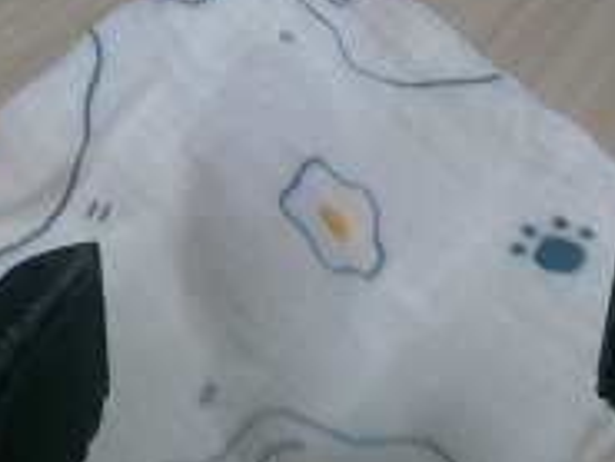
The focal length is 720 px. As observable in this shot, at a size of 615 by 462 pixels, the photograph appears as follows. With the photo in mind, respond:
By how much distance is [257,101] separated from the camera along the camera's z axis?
0.174m

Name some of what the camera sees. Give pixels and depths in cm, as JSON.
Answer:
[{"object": "cloth", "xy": [320, 277], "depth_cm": 15.2}]

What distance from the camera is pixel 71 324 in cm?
8.6

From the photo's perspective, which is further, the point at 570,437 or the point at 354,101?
the point at 354,101

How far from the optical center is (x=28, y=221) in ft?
0.517

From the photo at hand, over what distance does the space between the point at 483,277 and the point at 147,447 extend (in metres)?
0.079

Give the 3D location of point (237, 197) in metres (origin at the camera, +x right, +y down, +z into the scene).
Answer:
(-0.015, -0.007, 0.158)

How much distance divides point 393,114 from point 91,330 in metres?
0.109

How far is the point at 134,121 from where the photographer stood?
0.168 meters

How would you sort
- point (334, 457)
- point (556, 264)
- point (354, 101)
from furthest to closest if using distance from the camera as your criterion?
point (354, 101)
point (556, 264)
point (334, 457)

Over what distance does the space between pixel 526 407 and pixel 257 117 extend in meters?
0.087

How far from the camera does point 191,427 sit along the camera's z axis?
0.138 meters

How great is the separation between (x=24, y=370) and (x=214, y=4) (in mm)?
138

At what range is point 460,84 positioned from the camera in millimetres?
182

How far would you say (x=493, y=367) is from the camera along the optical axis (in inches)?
5.85

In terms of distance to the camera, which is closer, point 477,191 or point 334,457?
point 334,457

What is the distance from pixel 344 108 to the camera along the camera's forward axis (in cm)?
18.1

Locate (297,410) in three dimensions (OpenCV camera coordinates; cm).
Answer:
(-0.2, 3.5, 13.8)
